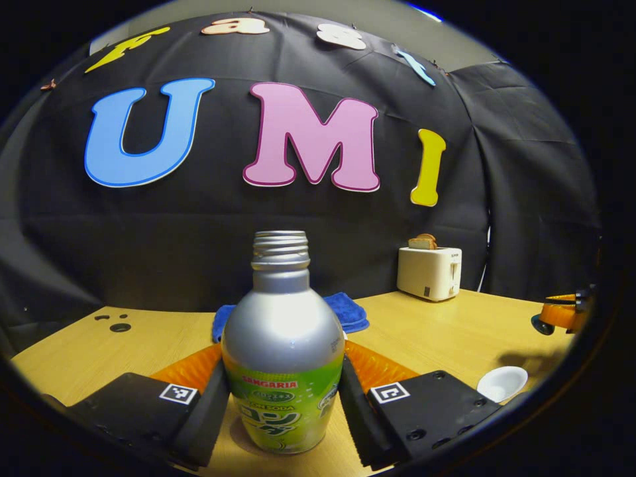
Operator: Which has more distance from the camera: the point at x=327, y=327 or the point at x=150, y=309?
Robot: The point at x=150, y=309.
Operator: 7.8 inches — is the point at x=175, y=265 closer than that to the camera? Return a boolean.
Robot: False
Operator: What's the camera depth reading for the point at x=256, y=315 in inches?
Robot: 3.0 inches.
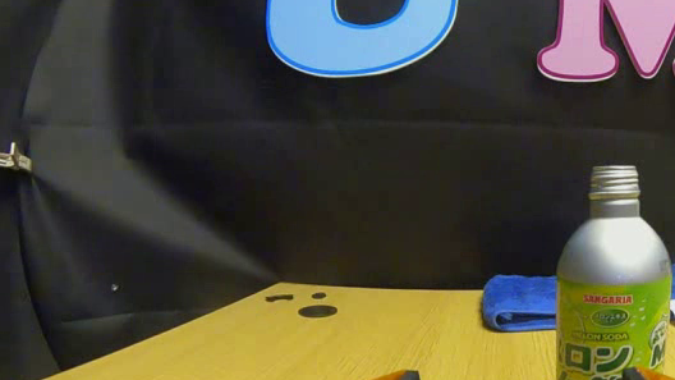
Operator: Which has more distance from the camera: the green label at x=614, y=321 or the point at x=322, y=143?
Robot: The point at x=322, y=143.
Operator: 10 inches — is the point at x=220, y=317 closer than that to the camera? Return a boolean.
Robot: False
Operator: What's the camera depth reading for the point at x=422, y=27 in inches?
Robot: 19.1 inches.
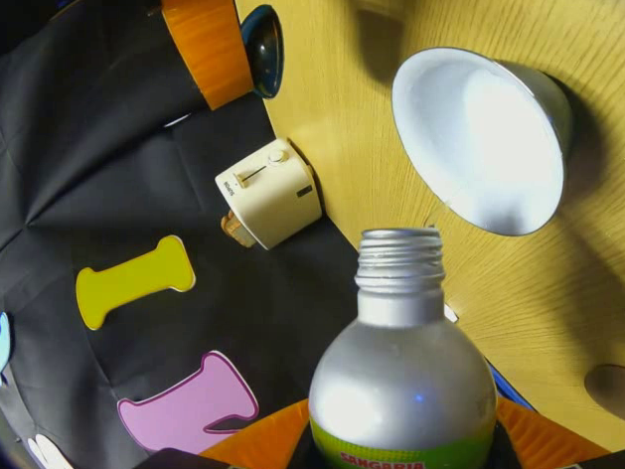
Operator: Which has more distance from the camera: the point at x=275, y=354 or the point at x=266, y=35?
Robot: The point at x=275, y=354.
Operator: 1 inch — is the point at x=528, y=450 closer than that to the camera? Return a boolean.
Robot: False
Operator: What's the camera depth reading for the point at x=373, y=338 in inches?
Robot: 3.1 inches.
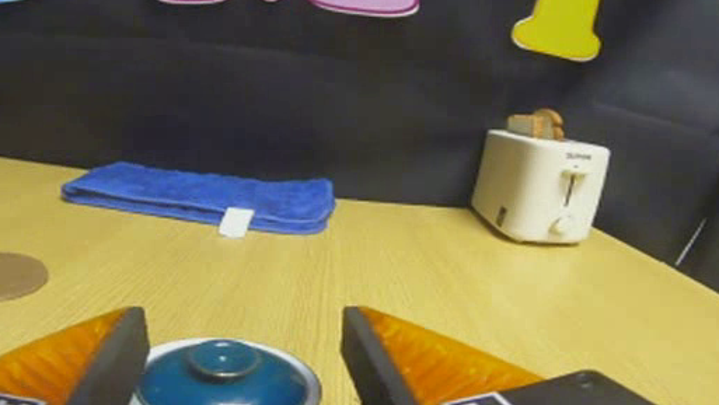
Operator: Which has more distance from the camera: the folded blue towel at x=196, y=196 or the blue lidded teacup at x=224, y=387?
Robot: The folded blue towel.
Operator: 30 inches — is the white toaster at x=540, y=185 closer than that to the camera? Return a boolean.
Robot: True
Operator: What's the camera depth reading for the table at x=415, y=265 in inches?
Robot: 19.1 inches.
